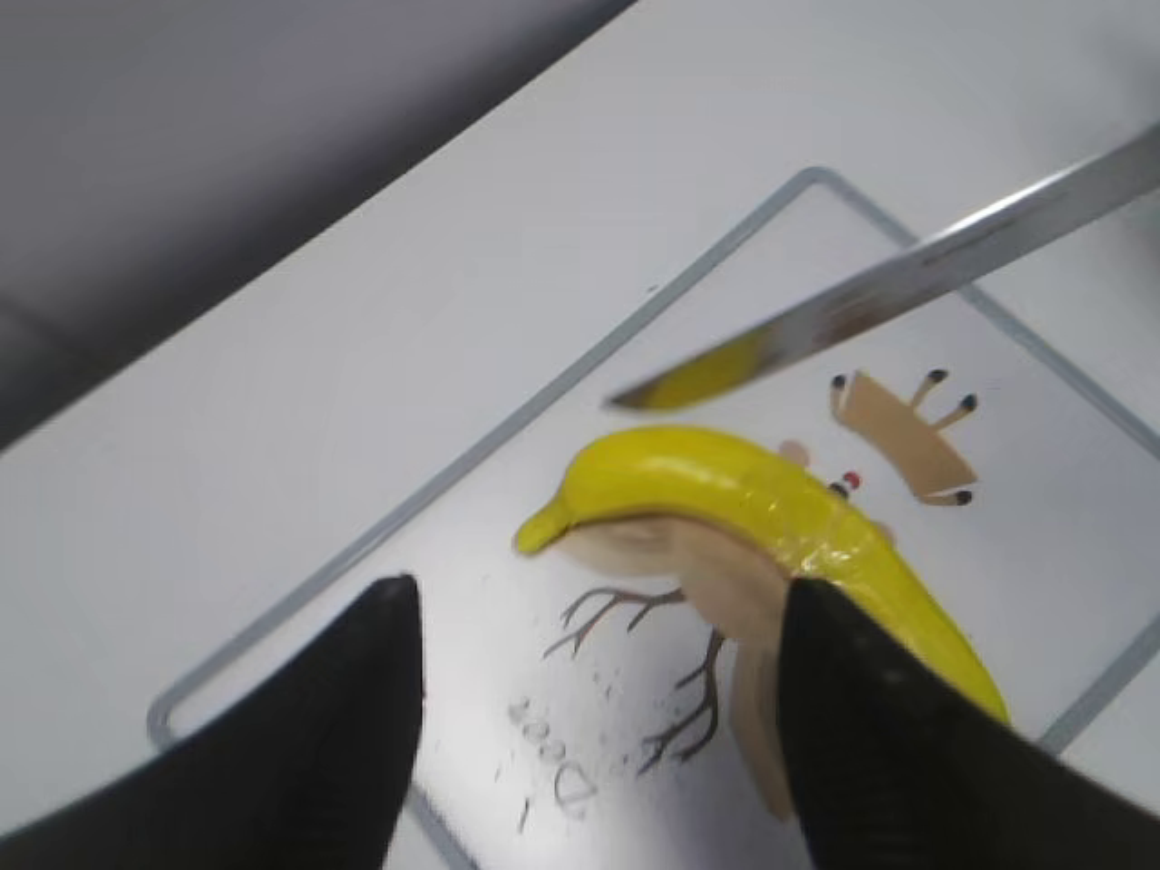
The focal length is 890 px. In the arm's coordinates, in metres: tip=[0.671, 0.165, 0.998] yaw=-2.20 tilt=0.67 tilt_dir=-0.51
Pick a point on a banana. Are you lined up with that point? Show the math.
Banana: pixel (711, 475)
Where the gripper would land, going straight down: (648, 676)
Error right in the picture ≈ 0.024 m
Error up in the picture ≈ 0.069 m
Picture right, in the arm's axes = (cos(yaw), sin(yaw)) = (cos(-2.20), sin(-2.20)) = (-0.589, -0.808)
Picture up, in the arm's axes = (-sin(yaw), cos(yaw)) = (0.808, -0.589)
Move = error right * picture right + error up * picture up = 0.024 * (-0.589, -0.808) + 0.069 * (0.808, -0.589) = (0.042, -0.060) m
Goal = tip + move = (0.671, 0.165) + (0.042, -0.060) = (0.713, 0.105) m
Length of the move = sqrt(0.042^2 + (-0.060)^2) = 0.073 m
Lined up (within 0.02 m)? 0.073 >= 0.02, so no
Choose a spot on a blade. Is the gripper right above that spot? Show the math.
Blade: pixel (1001, 234)
Where the gripper would land, going straight down: (648, 676)
Error right in the picture ≈ 0.143 m
Error up in the picture ≈ 0.172 m
Picture right, in the arm's axes = (cos(yaw), sin(yaw)) = (cos(-2.20), sin(-2.20)) = (-0.589, -0.808)
Picture up, in the arm's axes = (-sin(yaw), cos(yaw)) = (0.808, -0.589)
Move = error right * picture right + error up * picture up = 0.143 * (-0.589, -0.808) + 0.172 * (0.808, -0.589) = (0.055, -0.217) m
Goal = tip + move = (0.671, 0.165) + (0.055, -0.217) = (0.726, -0.052) m
Length of the move = sqrt(0.055^2 + (-0.217)^2) = 0.224 m
Lined up (within 0.02 m)? 0.224 >= 0.02, so no
